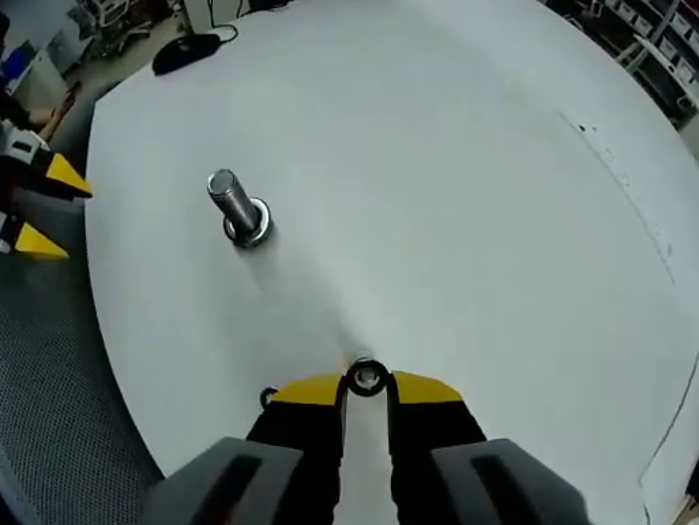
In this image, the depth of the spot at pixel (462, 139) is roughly 24.1cm.
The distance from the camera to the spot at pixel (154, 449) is 15.5cm.
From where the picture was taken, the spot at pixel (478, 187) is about 22.4cm away.
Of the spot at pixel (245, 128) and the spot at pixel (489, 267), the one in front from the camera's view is the spot at pixel (489, 267).
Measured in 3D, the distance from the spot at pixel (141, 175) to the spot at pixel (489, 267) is 33.8cm.
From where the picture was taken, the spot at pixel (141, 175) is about 23.1cm away.
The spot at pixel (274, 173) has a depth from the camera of 22.6cm.
